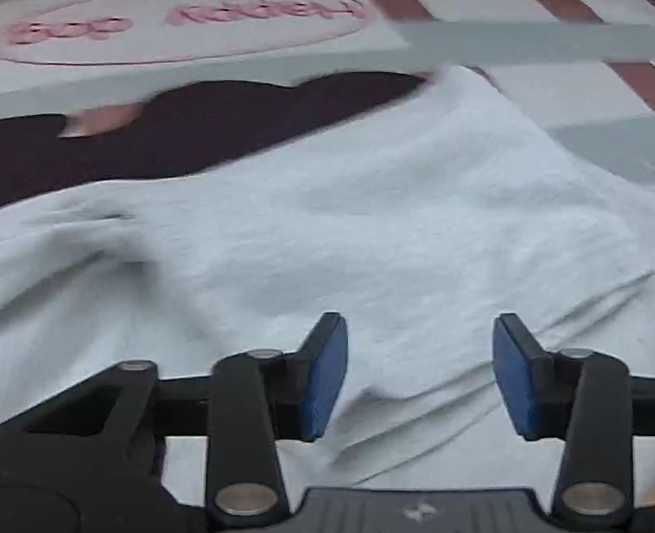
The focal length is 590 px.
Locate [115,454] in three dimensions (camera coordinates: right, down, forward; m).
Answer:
(-0.029, 0.025, 0.073)

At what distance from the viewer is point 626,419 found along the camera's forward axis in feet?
0.253

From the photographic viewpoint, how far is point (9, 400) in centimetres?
19.8

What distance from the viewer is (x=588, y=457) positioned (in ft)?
0.227

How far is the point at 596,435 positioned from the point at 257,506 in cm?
4.6

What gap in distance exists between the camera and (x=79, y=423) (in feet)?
0.284

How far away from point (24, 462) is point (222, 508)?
1.09 inches

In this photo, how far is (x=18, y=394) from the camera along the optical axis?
0.200 metres

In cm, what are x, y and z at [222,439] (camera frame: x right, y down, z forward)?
(-1.5, 2.4, 8.1)

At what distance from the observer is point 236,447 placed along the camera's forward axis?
0.258ft

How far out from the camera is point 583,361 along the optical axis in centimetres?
9.8

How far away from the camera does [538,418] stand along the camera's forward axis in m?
0.097

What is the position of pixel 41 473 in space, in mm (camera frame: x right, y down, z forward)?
(-37, 27, 67)

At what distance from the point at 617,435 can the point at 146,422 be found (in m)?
0.069

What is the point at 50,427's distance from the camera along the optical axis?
82 mm
